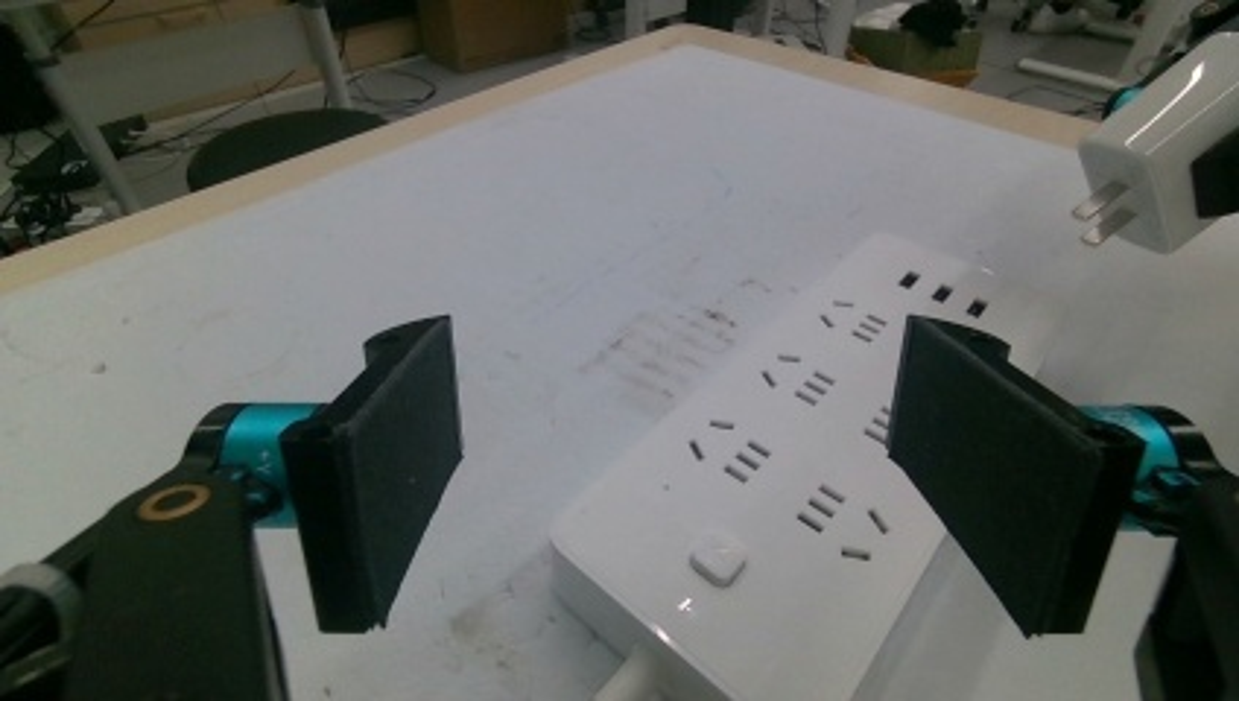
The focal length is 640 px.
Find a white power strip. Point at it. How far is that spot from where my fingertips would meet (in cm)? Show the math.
Where the fingertips would meet: pixel (673, 392), depth: about 11.4 cm
White power strip: pixel (746, 544), depth: about 17.4 cm
Ahead = object depth - fingertip depth = 17.4 - 11.4 = 6.0 cm
Right of the fingertips: about 2.5 cm
Down from the fingertips: about 4.6 cm
Straight-line distance = sqrt(ahead^2 + right^2 + down^2) = sqrt(6.0^2 + 2.5^2 + 4.6^2) = 8.0 cm
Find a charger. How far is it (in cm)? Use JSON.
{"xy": [1158, 153], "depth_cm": 18.9}
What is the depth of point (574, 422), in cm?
24.6
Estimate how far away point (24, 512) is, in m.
0.214
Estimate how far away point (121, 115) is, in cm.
135.8
